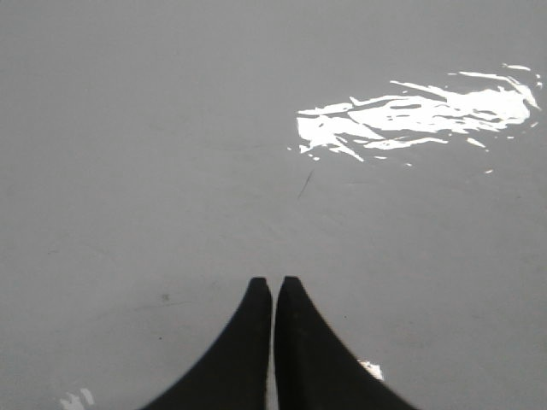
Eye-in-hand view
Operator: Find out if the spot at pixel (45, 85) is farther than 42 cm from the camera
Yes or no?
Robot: No.
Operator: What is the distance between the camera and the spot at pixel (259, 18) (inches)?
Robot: Estimated at 9.2 in.
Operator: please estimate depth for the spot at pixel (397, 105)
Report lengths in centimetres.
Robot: I'd say 21.1 cm.
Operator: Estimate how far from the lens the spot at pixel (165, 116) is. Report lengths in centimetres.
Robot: About 21.9 cm from the camera.
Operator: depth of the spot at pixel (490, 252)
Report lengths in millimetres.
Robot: About 185 mm from the camera.
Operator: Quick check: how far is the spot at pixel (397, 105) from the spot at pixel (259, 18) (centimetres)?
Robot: Around 9.0 cm, point to point.
